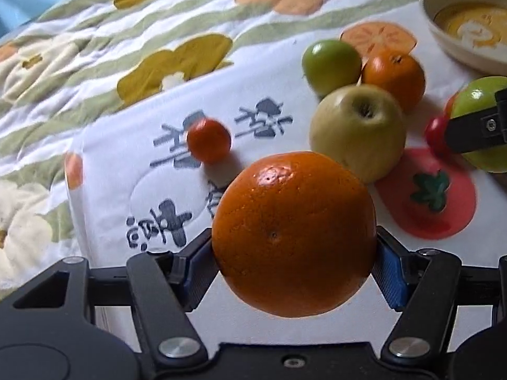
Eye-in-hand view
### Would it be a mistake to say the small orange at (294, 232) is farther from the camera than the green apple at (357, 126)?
yes

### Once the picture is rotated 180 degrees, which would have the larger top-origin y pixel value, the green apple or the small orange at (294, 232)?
the green apple

